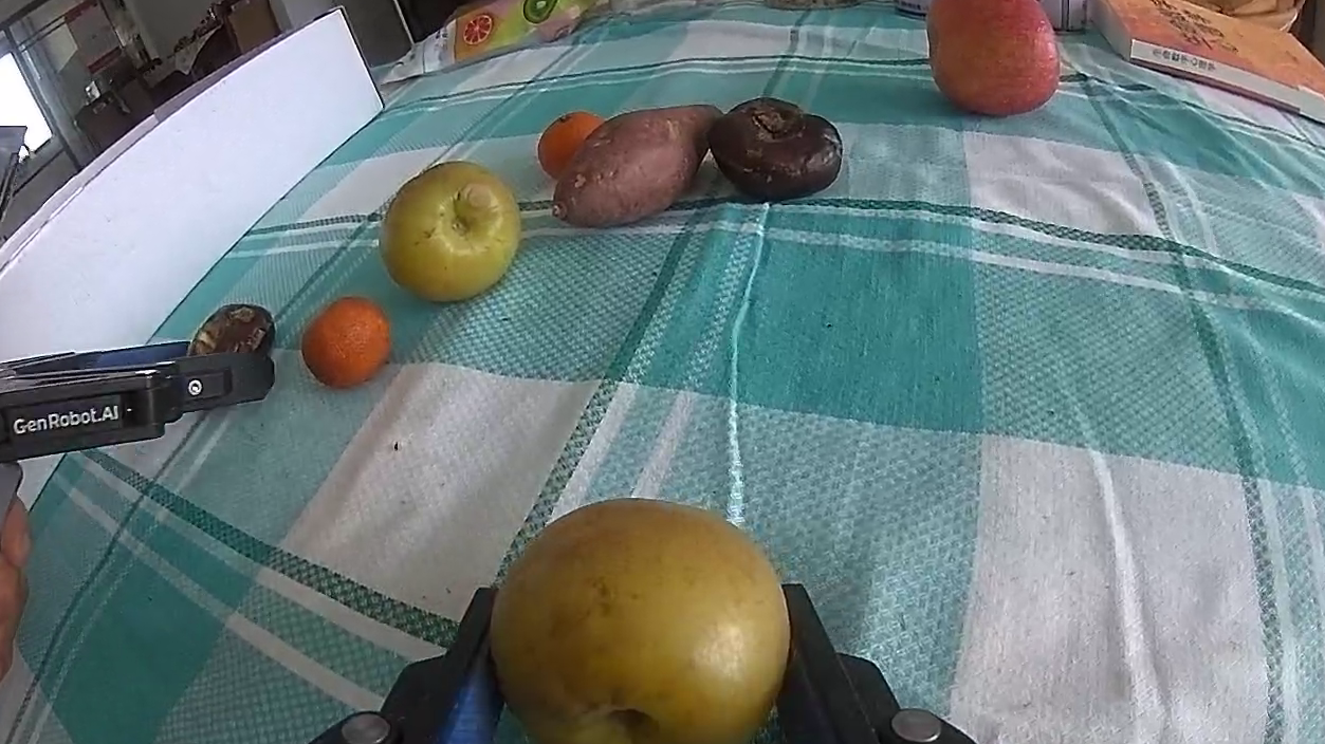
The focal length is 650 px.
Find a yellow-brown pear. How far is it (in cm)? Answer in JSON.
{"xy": [640, 642], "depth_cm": 8.3}
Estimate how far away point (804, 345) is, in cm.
17.2
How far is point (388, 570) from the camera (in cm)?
15.2
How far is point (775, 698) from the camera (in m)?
0.093
